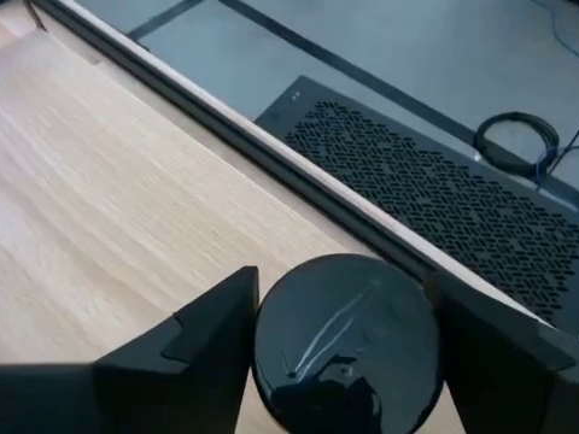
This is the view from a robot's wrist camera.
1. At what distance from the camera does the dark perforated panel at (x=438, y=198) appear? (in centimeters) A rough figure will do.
The dark perforated panel at (x=438, y=198) sits about 62cm away.
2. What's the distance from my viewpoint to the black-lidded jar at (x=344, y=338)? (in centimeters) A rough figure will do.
Estimated at 8cm.
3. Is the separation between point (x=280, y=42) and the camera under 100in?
Yes
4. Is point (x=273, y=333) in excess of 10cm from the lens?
No
